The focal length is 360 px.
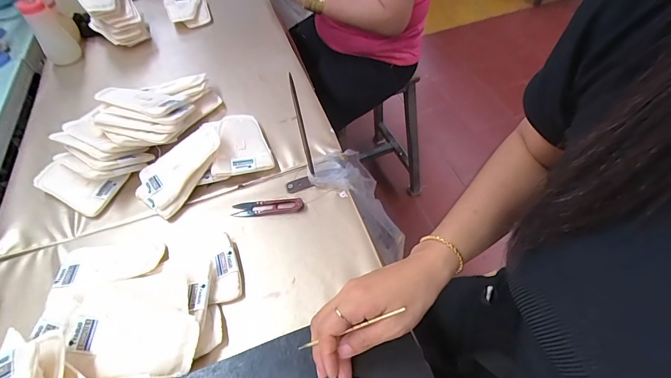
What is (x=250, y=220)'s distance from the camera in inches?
19.78

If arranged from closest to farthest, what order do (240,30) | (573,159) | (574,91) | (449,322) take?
(573,159) < (574,91) < (449,322) < (240,30)

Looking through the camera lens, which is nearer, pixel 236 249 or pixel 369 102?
pixel 236 249

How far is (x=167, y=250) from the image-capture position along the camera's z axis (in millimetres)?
479

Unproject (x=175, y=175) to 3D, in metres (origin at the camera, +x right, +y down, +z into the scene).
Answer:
(-0.229, -0.019, 0.522)

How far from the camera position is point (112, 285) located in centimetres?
42.1

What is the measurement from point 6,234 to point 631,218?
2.325 feet

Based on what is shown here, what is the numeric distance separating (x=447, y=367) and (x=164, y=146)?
504 mm

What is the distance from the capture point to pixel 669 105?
0.539 feet

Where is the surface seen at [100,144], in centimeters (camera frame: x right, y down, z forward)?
(-34.9, -6.6, 54.1)

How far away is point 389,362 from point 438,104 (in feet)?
4.920

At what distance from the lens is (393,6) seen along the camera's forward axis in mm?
743

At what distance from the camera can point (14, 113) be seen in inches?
30.98

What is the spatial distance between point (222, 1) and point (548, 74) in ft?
2.933

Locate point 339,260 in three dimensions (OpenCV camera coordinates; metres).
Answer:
(0.006, 0.089, 0.454)

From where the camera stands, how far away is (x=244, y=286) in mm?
444

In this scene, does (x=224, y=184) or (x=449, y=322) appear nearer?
(x=449, y=322)

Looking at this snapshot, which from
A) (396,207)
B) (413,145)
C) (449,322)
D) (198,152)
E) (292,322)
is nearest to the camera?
(292,322)

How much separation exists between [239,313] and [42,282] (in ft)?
0.880

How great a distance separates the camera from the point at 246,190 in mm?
538

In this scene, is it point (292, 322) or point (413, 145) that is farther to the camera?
point (413, 145)

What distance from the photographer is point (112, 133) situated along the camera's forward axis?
21.47 inches

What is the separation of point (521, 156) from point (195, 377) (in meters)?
0.403
